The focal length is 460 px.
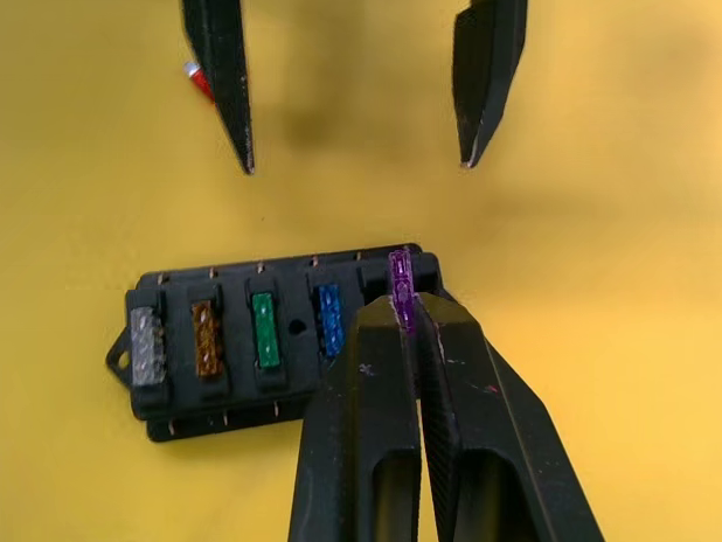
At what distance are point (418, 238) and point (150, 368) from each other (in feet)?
0.327

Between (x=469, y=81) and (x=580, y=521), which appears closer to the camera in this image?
(x=580, y=521)

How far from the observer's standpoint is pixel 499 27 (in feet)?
0.429

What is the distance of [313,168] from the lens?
0.169 meters

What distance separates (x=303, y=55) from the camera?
0.179 metres

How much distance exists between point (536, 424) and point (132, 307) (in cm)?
10.9

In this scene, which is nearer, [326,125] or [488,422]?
[488,422]

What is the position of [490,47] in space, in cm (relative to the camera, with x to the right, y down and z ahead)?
(3.8, -6.6, 13.3)

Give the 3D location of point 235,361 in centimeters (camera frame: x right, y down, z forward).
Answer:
(-3.5, 2.5, 12.8)

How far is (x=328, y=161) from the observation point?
0.171 meters

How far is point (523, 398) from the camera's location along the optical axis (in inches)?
2.66

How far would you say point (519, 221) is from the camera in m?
0.178

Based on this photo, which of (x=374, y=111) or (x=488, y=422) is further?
(x=374, y=111)

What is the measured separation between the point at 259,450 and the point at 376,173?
4.16 inches

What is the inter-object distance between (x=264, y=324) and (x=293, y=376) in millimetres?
17

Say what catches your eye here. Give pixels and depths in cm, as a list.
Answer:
- purple fuse (398,290): 10.4 cm

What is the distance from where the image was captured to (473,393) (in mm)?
66

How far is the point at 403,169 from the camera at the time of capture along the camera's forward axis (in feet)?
0.574
